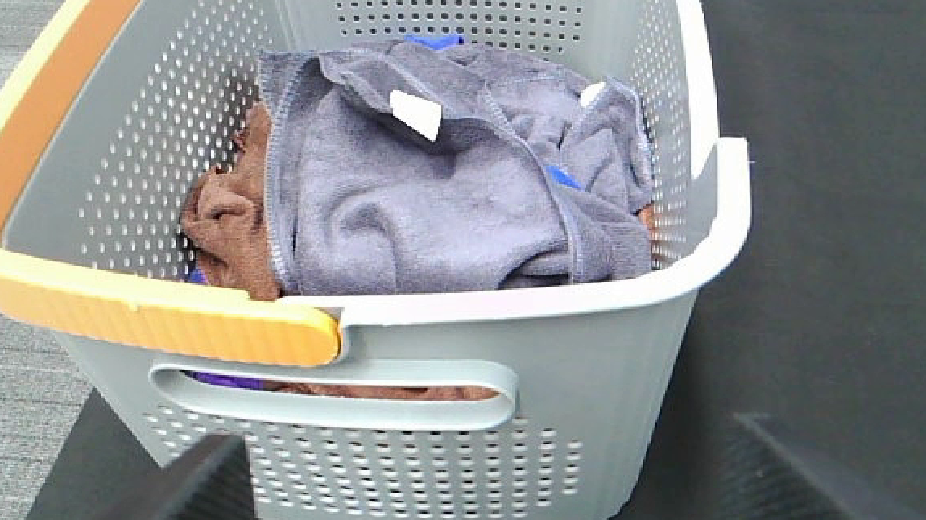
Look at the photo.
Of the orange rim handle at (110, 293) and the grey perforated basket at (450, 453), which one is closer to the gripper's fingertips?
orange rim handle
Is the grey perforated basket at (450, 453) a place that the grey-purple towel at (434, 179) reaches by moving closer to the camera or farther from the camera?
closer
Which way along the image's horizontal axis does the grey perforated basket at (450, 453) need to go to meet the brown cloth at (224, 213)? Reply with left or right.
left
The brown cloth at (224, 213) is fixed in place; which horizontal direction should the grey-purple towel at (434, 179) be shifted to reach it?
left
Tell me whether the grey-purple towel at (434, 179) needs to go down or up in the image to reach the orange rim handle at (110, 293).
down
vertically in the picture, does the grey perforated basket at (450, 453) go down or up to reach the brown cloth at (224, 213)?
up
